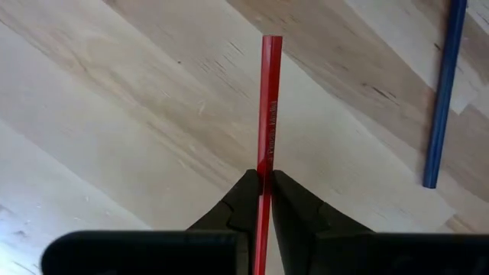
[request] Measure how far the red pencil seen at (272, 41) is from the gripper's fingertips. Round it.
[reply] About 6 centimeters.
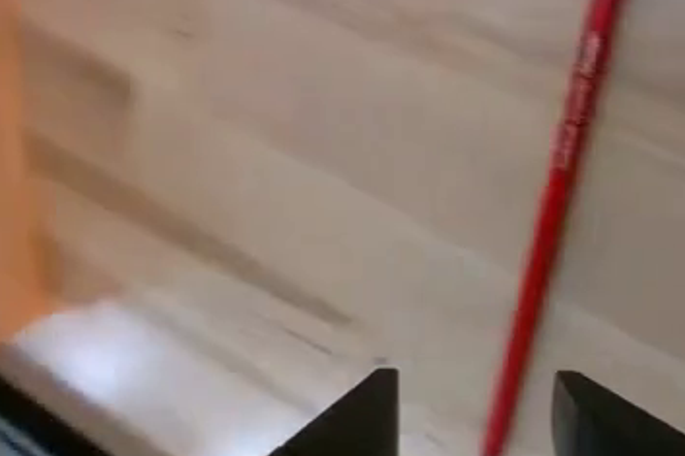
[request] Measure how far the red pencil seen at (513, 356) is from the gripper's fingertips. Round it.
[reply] About 9 centimeters.
